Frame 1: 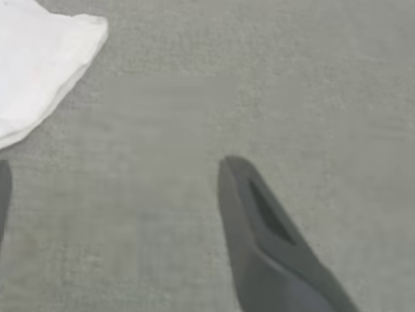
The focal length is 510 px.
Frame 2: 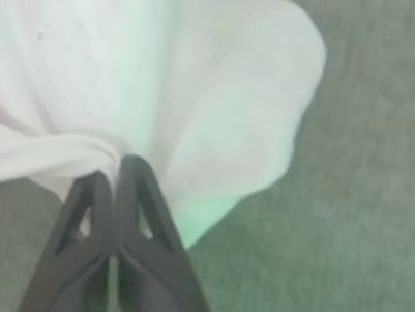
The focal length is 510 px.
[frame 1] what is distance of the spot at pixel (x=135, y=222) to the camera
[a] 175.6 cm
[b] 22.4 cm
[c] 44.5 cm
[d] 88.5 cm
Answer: [b]
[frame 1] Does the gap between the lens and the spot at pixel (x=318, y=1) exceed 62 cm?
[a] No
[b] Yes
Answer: [a]
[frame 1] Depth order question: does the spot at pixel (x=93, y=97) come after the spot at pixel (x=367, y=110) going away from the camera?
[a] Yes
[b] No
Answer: [b]
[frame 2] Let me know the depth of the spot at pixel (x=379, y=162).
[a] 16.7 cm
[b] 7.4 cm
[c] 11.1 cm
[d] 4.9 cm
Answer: [a]
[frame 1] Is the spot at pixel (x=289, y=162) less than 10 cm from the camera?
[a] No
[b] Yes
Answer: [a]
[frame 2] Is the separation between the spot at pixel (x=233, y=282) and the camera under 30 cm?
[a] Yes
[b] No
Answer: [a]
